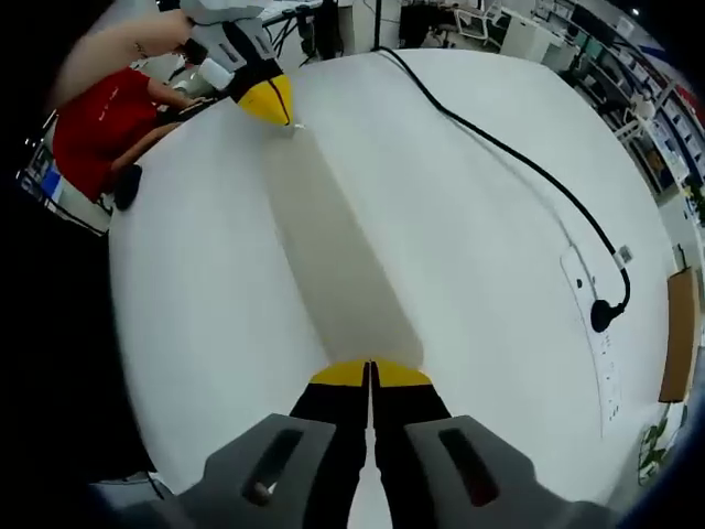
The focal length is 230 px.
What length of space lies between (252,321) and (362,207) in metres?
0.134

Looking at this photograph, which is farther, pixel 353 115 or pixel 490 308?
pixel 353 115

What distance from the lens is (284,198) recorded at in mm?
204

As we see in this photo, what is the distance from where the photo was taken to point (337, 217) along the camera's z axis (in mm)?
196

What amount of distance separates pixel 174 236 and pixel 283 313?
0.167 metres

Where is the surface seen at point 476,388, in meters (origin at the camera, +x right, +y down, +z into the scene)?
(0.088, 0.104, 0.148)

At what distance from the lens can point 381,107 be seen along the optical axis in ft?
0.805

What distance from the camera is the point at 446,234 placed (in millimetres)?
190

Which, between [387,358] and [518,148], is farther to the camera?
[518,148]

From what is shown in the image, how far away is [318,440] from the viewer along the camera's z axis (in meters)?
0.049

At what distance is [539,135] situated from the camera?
240 millimetres

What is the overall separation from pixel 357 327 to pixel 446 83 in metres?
0.363

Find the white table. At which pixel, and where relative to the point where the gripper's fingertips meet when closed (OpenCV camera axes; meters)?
[475, 277], offset (0.080, -0.039, 0.050)

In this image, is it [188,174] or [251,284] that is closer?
[251,284]

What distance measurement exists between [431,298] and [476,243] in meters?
0.065

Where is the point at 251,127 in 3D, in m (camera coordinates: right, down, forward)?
(-0.147, -0.169, 0.243)

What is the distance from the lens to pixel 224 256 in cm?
18.7

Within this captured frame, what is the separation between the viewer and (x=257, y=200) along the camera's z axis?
0.671 ft
